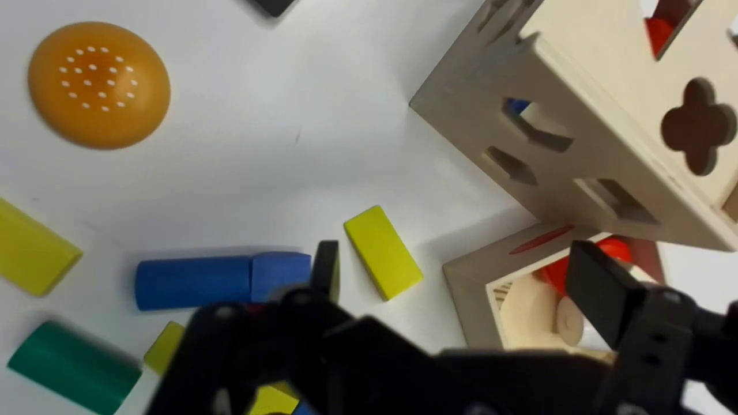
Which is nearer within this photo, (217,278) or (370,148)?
(217,278)

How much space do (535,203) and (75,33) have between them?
299 millimetres

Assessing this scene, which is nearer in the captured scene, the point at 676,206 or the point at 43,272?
the point at 676,206

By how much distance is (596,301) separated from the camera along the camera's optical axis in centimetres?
13.8

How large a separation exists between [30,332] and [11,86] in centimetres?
13.8

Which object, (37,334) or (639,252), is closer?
(37,334)

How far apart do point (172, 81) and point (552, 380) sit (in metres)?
0.25

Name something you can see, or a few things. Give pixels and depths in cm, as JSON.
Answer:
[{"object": "yellow block", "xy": [383, 253], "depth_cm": 28.4}, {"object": "orange block", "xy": [98, 87], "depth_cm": 22.7}]

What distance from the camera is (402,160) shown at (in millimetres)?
295

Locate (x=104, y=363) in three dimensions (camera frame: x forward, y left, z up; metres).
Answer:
(0.236, 0.150, -0.086)

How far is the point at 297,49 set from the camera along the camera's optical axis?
10.65 inches

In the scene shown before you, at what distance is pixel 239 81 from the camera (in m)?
0.26

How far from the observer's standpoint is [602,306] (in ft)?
0.44

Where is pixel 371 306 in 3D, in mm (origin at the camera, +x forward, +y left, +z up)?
(298, 2, -69)

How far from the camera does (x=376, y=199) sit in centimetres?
29.3

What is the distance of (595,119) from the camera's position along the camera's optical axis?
0.600 feet

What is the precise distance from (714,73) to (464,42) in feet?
0.43

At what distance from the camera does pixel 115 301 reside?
0.834ft
